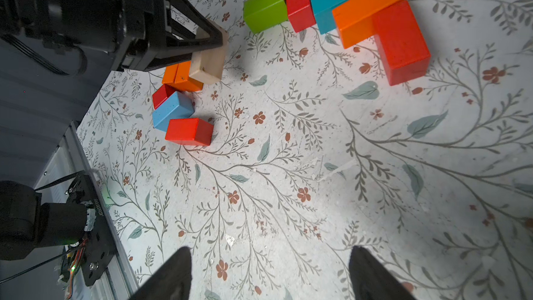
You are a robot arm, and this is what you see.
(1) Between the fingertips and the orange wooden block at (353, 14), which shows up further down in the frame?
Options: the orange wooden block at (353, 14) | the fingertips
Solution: the fingertips
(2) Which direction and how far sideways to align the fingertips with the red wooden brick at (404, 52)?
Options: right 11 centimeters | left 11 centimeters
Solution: right 11 centimeters
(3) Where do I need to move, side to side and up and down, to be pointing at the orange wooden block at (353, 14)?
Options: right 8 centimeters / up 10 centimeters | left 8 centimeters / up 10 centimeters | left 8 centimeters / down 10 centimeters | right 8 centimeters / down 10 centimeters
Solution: right 8 centimeters / up 10 centimeters
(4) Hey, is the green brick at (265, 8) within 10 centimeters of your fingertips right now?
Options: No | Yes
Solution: No
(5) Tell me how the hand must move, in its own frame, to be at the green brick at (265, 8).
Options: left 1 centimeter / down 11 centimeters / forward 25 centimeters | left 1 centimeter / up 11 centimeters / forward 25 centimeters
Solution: left 1 centimeter / up 11 centimeters / forward 25 centimeters
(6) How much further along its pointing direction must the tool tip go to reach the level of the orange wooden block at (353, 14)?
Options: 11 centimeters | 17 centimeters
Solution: 17 centimeters
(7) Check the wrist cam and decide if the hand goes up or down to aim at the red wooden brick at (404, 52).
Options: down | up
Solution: up
